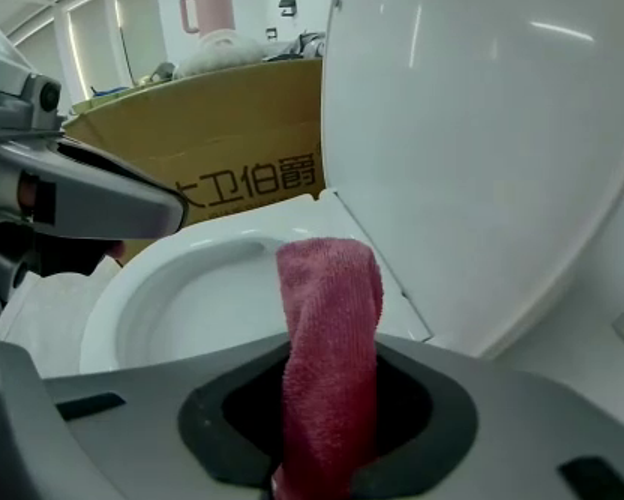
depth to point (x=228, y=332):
41.7 cm
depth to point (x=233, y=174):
45.9 cm
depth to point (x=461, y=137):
10.5 cm
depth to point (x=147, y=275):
33.2 cm
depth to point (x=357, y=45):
18.1 cm
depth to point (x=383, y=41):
14.2 cm
